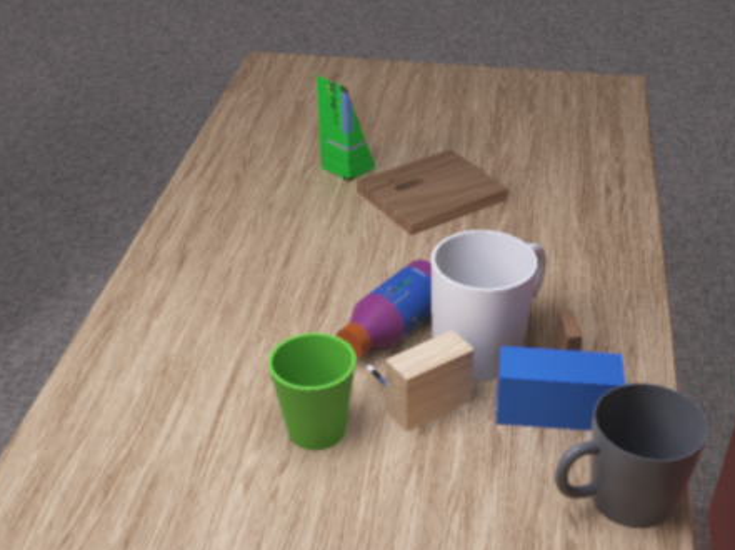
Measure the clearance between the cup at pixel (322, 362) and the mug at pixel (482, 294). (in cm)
9.5 cm
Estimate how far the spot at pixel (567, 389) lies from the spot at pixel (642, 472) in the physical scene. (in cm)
12.1 cm
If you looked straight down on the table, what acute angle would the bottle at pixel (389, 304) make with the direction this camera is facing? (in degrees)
40 degrees
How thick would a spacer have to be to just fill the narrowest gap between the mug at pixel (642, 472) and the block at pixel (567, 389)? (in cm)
3.1 cm
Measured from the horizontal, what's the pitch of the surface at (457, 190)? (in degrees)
0 degrees
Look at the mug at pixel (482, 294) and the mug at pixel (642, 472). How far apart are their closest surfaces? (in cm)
12.2 cm
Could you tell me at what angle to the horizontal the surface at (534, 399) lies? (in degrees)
90 degrees
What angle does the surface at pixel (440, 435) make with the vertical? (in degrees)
90 degrees
